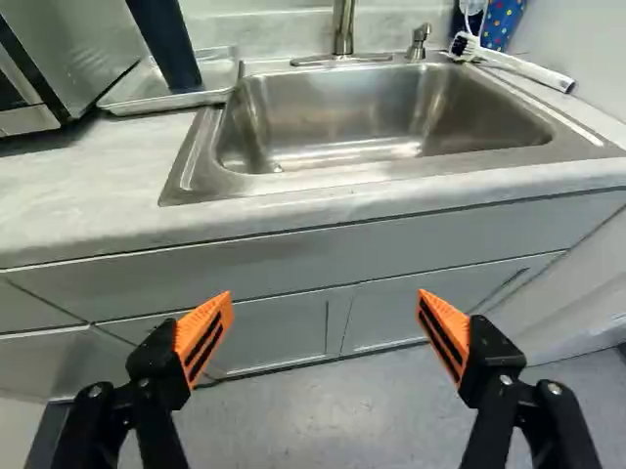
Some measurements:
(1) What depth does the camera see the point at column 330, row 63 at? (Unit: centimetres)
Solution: Around 58 centimetres
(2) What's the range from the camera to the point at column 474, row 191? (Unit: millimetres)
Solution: Around 297 millimetres
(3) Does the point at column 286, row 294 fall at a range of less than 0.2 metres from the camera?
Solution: No
